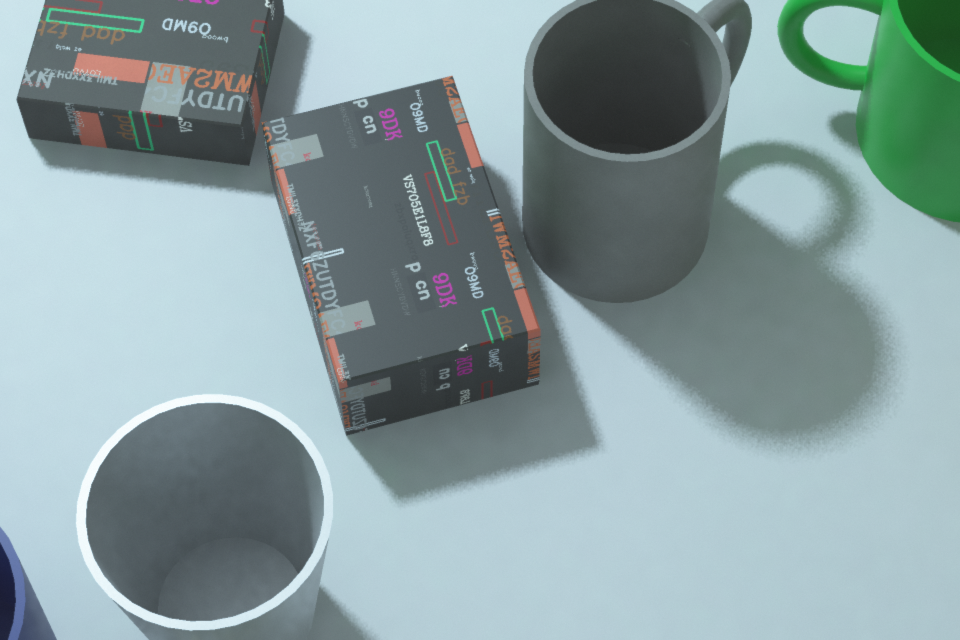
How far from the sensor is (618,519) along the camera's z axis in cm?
86.1

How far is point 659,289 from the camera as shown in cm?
90.2

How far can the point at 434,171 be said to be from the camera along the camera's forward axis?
0.880 metres

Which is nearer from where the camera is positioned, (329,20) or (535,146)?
(535,146)

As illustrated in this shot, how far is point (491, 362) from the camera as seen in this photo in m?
0.860

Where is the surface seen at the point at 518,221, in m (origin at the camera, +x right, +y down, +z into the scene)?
(0.015, -0.038, 0.921)

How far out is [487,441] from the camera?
877 mm

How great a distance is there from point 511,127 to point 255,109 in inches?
4.00

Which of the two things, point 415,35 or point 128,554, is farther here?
point 415,35

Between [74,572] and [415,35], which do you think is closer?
[74,572]

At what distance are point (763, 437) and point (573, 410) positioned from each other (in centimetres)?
7.1

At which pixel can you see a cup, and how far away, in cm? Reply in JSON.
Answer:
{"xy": [209, 521], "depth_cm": 84.4}

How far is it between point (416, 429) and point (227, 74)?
0.526 feet

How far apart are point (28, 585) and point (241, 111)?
228 millimetres

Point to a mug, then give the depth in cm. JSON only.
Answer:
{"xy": [626, 106], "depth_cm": 91.0}

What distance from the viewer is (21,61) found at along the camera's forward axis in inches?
37.76

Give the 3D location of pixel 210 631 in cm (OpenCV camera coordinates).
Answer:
(-8.5, 9.9, 75.1)

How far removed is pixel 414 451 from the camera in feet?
2.871

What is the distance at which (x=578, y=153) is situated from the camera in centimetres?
81.9
